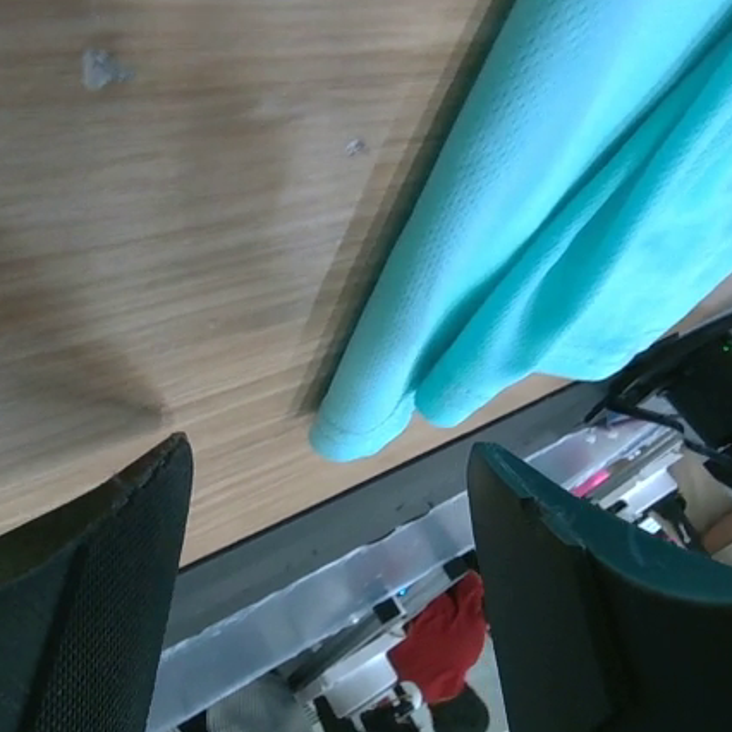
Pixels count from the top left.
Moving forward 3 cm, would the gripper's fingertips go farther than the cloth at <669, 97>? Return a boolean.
false
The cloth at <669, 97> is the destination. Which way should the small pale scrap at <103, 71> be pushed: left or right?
right
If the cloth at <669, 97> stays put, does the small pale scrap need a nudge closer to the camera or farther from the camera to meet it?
farther
